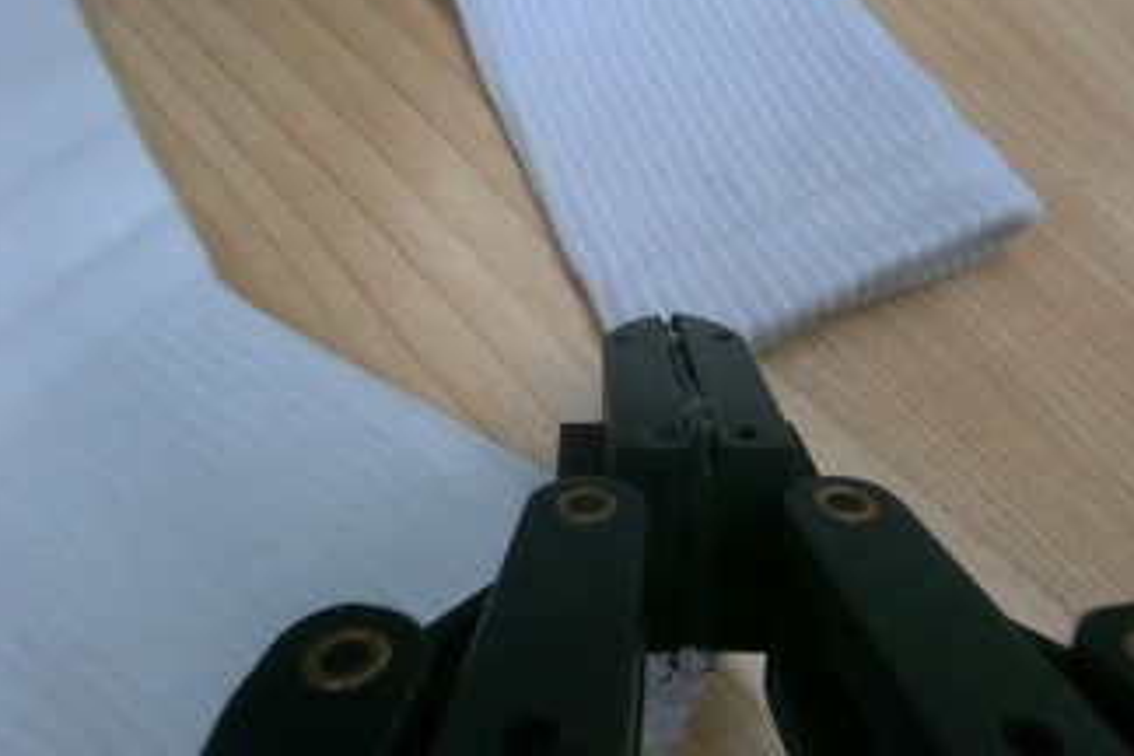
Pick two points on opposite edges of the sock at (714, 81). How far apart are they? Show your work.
Real size ~ 6.8 cm
Endpoints: (526, 170), (865, 10)
Size in pixels = sqrt((865 - 526)**2 + (170 - 10)**2) = 375 px
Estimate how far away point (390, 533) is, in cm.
9.0
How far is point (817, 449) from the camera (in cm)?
11.5
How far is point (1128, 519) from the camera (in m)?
0.11
